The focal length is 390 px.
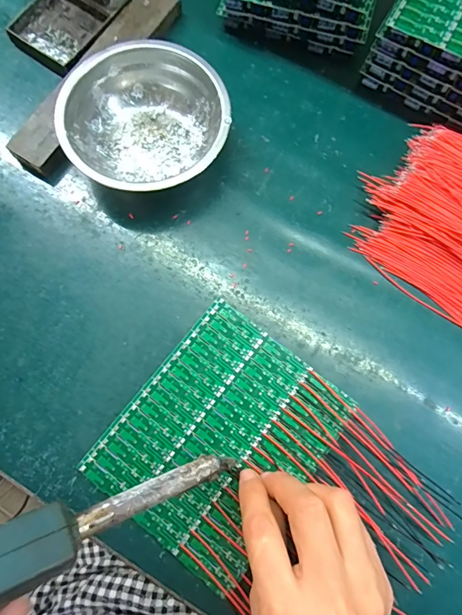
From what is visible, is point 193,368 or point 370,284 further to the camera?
point 370,284

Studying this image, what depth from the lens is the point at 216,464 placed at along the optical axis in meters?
0.23

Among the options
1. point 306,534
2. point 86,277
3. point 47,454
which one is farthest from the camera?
point 86,277

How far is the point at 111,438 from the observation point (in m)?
0.26

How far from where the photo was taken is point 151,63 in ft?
1.03

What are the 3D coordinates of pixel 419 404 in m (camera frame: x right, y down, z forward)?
(0.137, 0.071, 0.283)

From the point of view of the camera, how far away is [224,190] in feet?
1.06

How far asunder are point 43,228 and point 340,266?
0.24 meters

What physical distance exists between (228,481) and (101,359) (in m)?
0.13

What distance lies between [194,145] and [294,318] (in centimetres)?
16.9

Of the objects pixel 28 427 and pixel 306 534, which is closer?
pixel 306 534

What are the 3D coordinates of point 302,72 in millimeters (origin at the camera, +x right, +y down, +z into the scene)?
(64, -212, 350)

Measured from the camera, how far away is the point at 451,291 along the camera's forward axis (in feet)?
0.98

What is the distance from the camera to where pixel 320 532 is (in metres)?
0.20

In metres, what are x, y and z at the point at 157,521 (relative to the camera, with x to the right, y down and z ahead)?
(-0.048, 0.138, 0.251)

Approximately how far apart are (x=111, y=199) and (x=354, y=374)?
238mm

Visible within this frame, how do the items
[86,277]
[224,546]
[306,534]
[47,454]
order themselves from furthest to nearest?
[86,277] → [47,454] → [224,546] → [306,534]

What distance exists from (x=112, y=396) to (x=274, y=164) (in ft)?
0.74

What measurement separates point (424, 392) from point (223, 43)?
34.6 centimetres

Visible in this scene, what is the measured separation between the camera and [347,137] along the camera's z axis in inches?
13.15

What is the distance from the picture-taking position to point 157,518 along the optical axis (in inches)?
9.89

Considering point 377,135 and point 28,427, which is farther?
point 377,135

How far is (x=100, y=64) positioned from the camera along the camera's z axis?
0.31 meters
